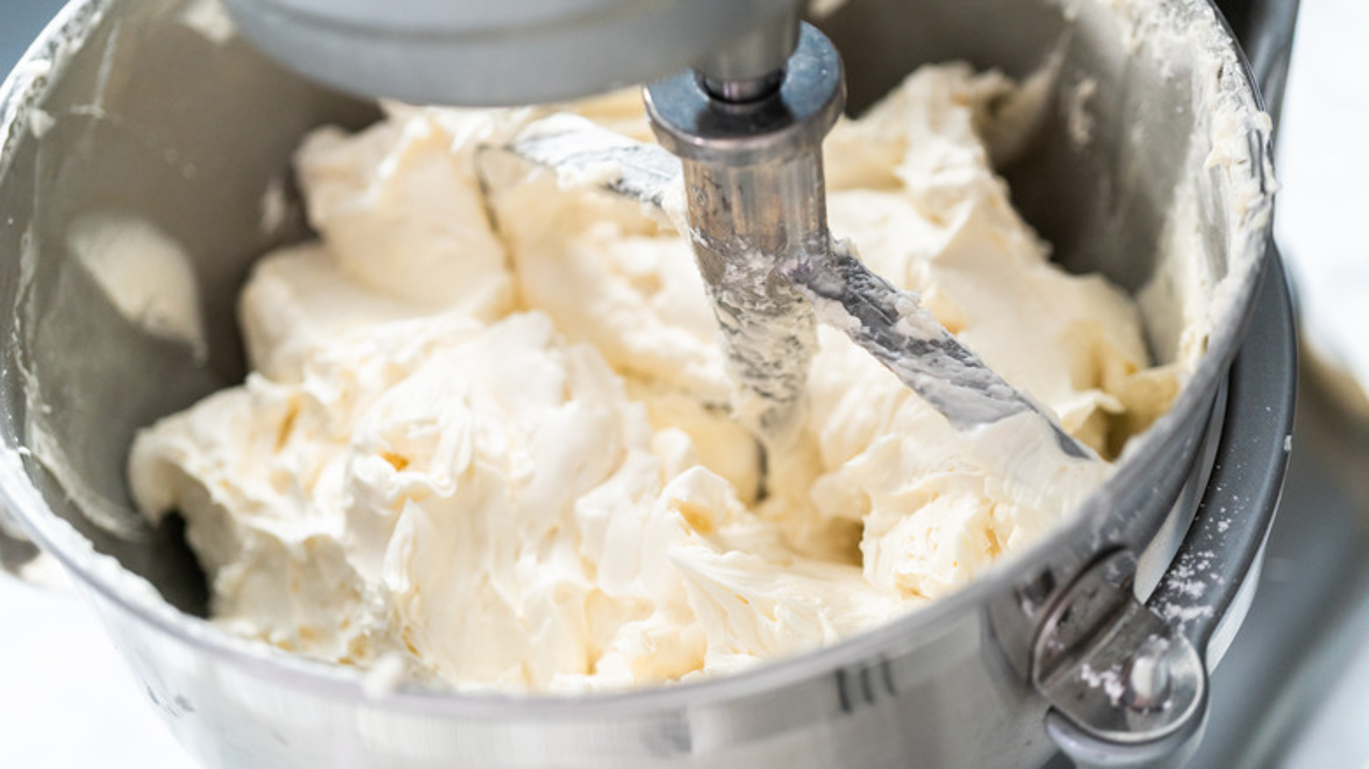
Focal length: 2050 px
the depth at the white buttercream frosting located at (x=608, y=425)?
roughly 39 centimetres
How long is the white buttercream frosting located at (x=608, y=425) in reality?
roughly 20 centimetres
